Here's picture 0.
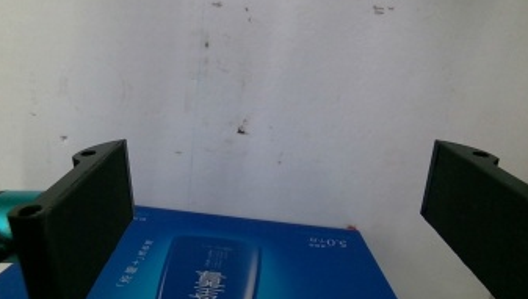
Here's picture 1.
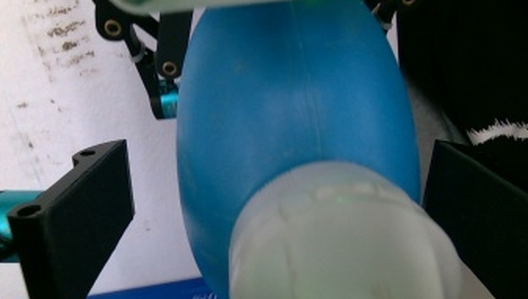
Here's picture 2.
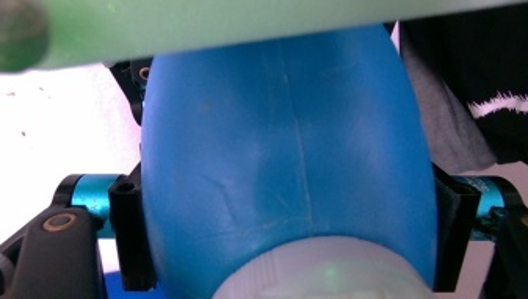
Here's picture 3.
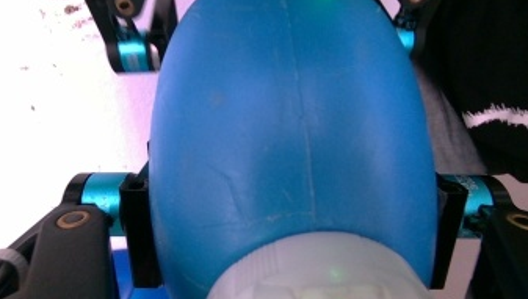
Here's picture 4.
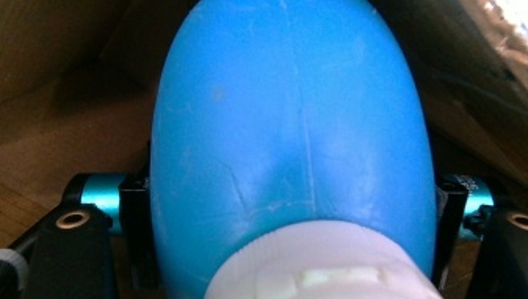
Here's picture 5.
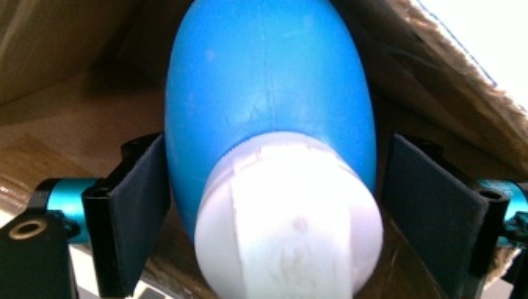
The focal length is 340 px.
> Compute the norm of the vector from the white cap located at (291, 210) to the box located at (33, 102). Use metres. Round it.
0.12
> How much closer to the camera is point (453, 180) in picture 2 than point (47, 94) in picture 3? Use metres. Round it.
0.17
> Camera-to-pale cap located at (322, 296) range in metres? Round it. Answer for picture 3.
0.05
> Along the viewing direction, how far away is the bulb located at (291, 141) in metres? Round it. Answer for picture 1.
0.08
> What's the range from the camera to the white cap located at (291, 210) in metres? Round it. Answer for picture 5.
0.05
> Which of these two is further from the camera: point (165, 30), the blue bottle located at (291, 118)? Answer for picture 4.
point (165, 30)
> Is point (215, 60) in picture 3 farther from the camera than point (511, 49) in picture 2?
no
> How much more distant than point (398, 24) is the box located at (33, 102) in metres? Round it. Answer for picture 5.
0.04
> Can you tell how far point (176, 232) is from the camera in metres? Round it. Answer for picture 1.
0.30
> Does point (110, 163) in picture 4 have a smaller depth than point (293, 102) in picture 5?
no
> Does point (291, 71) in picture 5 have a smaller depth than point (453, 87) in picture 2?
yes
